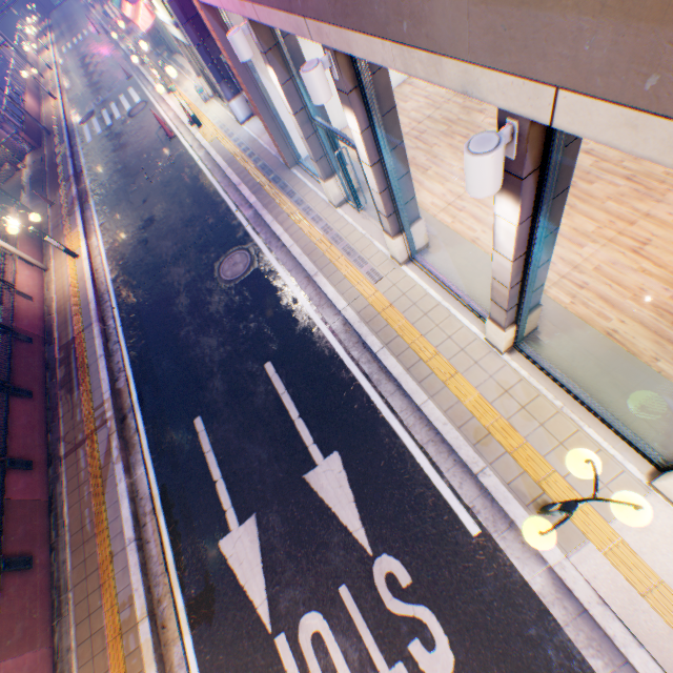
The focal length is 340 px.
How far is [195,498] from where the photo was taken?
705cm

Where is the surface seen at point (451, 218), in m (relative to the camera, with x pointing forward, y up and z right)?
(7.61, 2.68, 2.60)

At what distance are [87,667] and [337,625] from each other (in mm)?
4851

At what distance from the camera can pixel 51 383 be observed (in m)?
10.3

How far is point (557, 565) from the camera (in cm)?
445

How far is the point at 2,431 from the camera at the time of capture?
8.08 m

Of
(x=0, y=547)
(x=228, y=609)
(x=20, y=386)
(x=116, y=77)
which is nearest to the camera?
(x=228, y=609)

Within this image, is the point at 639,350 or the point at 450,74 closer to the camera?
the point at 450,74

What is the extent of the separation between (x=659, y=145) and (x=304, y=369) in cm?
643

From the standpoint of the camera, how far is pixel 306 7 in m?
3.88

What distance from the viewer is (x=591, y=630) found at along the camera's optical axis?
4.22 m

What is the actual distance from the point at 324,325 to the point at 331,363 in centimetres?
100

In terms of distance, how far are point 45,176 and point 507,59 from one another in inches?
1014

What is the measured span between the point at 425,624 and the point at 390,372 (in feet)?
12.6

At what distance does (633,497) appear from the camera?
9.51 feet

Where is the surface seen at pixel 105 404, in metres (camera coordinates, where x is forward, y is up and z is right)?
(9.02, -1.82, -6.19)

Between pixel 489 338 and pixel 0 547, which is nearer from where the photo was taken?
pixel 489 338

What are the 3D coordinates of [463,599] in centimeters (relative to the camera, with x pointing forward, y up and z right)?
(480, -376, 181)

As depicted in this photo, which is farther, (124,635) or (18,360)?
(18,360)

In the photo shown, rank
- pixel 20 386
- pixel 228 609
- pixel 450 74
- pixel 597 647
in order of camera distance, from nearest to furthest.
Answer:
pixel 450 74 < pixel 597 647 < pixel 228 609 < pixel 20 386

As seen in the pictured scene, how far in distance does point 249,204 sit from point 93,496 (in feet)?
29.9

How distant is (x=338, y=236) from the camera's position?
8648 millimetres

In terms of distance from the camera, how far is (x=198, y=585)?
6246 millimetres
